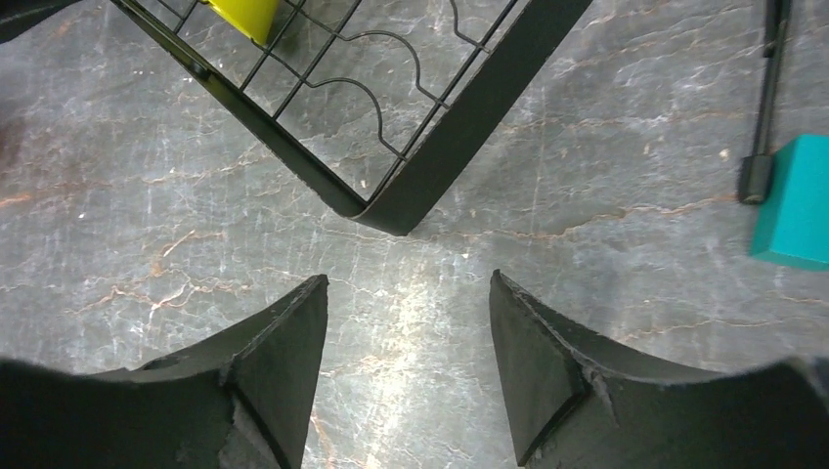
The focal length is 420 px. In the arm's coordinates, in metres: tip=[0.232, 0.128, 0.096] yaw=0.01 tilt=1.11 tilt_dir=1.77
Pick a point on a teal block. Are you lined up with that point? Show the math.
Teal block: pixel (790, 243)
Going straight down, the gripper lands at: (467, 294)
Gap right in the image ≈ 0.136 m
Gap up in the image ≈ 0.016 m
Image right, in the arm's axes = (cos(yaw), sin(yaw)) = (cos(0.01), sin(0.01)) = (1.000, 0.010)
Image up, in the arm's axes = (-sin(yaw), cos(yaw)) = (-0.010, 1.000)
Move = gap right · image right + gap up · image up = 0.136 · (1.000, 0.010) + 0.016 · (-0.010, 1.000) = (0.136, 0.017) m
New position = tip + move = (0.232, 0.128) + (0.136, 0.017) = (0.368, 0.145) m
Length of the move = √(0.136² + 0.017²) = 0.137 m
Lined up (within 0.02 m)? 0.137 ≥ 0.02, so no
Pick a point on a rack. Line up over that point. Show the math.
Rack: pixel (456, 121)
Going straight down, the gripper lands at: (467, 294)
Gap right in the image ≈ 0.011 m, after correcting for the viewing angle (in raw pixels, the point is left of the landing spot)
Gap up in the image ≈ 0.073 m
Image right, in the arm's axes = (cos(yaw), sin(yaw)) = (cos(0.01), sin(0.01)) = (1.000, 0.010)
Image up, in the arm's axes = (-sin(yaw), cos(yaw)) = (-0.010, 1.000)
Move = gap right · image right + gap up · image up = 0.011 · (1.000, 0.010) + 0.073 · (-0.010, 1.000) = (0.010, 0.073) m
New position = tip + move = (0.232, 0.128) + (0.010, 0.073) = (0.242, 0.201) m
Length of the move = √(0.010² + 0.073²) = 0.074 m
Already lined up (within 0.02 m)? 0.074 ≥ 0.02, so no
